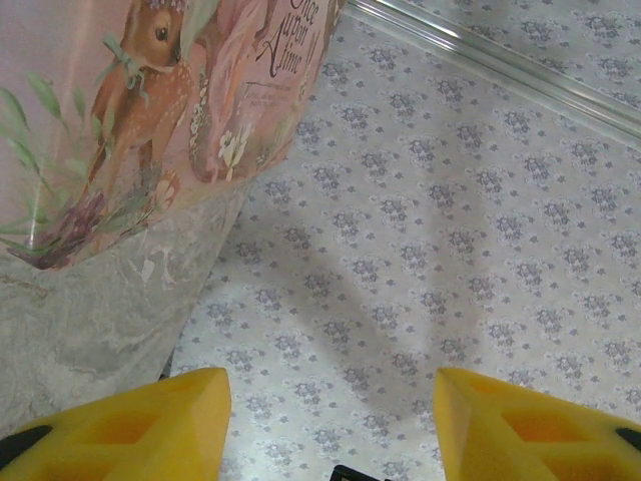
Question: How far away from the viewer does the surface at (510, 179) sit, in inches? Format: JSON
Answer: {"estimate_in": 27}

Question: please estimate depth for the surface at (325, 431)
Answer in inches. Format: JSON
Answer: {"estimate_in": 27}

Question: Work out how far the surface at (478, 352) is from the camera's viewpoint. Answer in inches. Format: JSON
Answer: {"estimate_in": 27}

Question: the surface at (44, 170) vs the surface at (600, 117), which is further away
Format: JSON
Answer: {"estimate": "surface at (600, 117)"}

